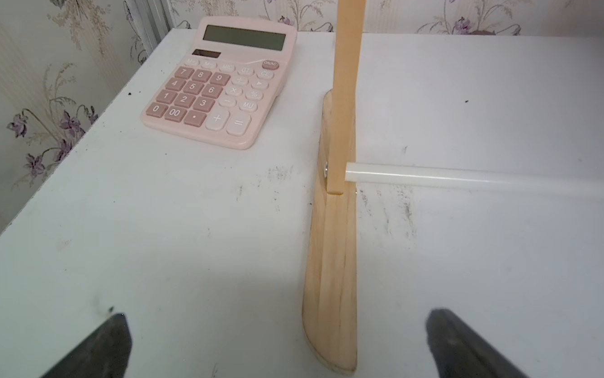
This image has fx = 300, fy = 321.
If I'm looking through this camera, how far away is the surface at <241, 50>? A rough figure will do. The camera depth at the surface at <241, 50> is 0.30 m.
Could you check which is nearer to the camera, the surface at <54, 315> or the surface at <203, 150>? Weighing the surface at <54, 315> against the surface at <203, 150> for camera distance, the nearer is the surface at <54, 315>.
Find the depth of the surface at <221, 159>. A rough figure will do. The camera sees the surface at <221, 159> at a depth of 0.25 m.
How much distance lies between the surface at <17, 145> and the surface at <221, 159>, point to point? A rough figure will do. The estimated distance from the surface at <221, 159> to the surface at <17, 145> is 0.20 m.
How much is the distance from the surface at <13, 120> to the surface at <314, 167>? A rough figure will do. distance from the surface at <13, 120> to the surface at <314, 167> is roughly 0.28 m
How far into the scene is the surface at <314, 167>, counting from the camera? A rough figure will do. The photo places the surface at <314, 167> at a depth of 0.24 m.
